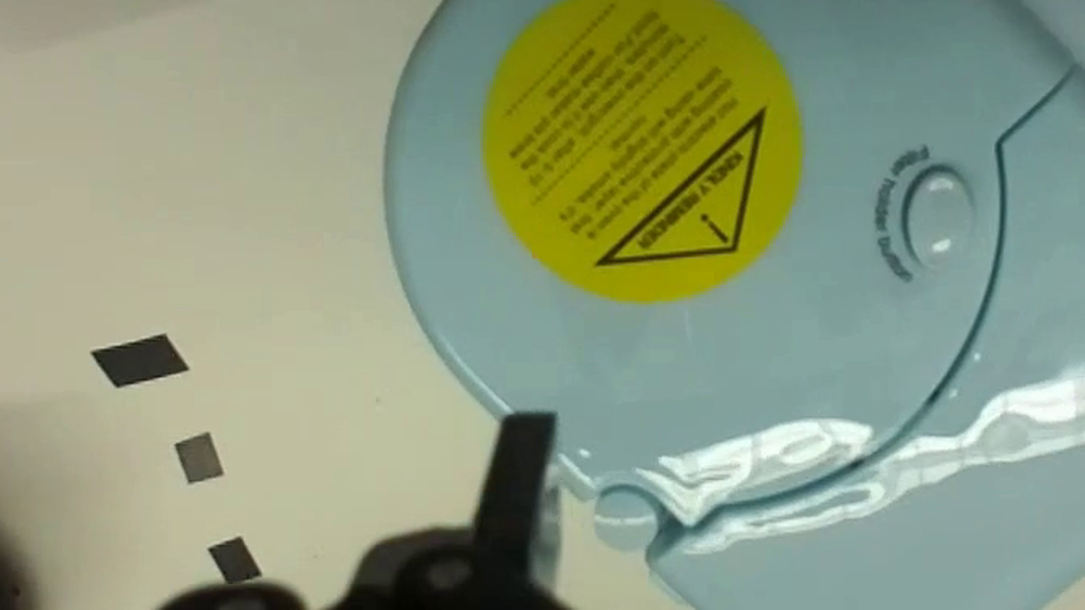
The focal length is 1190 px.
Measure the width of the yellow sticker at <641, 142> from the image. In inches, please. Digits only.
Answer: 2.5
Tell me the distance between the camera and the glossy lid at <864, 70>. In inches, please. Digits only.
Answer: 8.9
